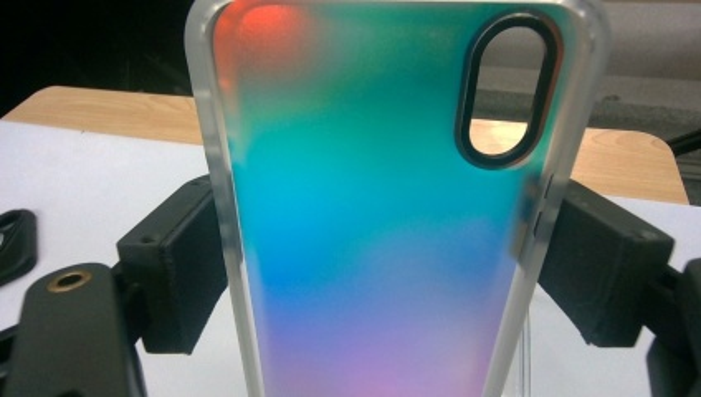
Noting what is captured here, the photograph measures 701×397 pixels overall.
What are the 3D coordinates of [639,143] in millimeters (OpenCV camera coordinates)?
(269, -51, 332)

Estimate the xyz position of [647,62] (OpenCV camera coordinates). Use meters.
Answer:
(1.199, -0.549, 1.439)

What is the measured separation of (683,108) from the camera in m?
1.272

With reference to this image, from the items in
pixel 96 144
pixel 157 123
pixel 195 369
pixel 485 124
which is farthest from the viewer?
pixel 157 123

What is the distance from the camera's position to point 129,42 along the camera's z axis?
1.254 metres

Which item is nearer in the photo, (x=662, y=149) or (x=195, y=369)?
(x=195, y=369)

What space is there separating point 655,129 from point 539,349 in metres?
1.429

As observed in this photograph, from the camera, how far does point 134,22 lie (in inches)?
48.22

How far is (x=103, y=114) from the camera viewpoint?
1.561ft

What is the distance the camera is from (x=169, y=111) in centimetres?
46.3

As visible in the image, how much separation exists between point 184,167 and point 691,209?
42.3 centimetres

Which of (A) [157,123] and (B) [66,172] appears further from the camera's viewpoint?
(A) [157,123]

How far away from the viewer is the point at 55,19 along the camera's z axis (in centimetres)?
111.8

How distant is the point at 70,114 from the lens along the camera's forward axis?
48.4 cm

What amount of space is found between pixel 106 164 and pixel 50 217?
0.072 m

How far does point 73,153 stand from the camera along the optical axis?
399 mm

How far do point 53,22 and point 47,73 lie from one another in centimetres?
17.5
